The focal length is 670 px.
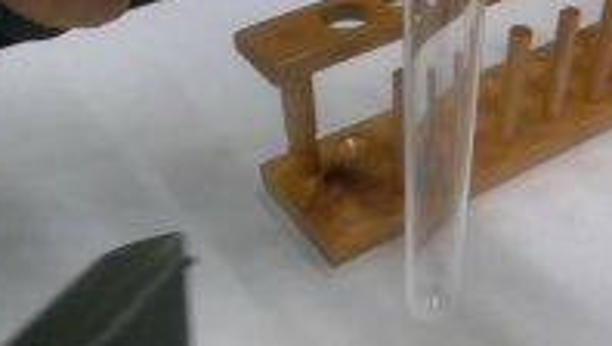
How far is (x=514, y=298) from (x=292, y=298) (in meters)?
0.09

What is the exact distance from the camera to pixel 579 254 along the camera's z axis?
28.1 centimetres

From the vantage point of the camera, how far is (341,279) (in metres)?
0.28

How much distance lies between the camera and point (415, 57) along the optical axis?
120mm

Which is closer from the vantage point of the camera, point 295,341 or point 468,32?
point 468,32

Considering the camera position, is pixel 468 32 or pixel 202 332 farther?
pixel 202 332

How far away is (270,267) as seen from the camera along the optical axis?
29.5cm

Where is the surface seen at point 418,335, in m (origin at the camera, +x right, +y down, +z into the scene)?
(0.045, 0.064, 0.258)

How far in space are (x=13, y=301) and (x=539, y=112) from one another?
26.1 cm

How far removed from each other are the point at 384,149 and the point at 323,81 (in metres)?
0.10

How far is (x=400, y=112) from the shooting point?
0.27 meters

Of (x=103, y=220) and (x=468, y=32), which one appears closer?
(x=468, y=32)

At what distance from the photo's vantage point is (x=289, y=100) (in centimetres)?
28.9

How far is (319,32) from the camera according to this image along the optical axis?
0.28m

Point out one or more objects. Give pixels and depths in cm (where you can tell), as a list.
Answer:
- wooden tube rack (514, 84): 29.8 cm
- clear plastic test tube (443, 131)

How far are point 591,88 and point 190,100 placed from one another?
0.22 metres

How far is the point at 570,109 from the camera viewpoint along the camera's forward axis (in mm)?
336

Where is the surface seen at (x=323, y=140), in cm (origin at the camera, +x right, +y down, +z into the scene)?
(0.9, -1.5, 33.7)
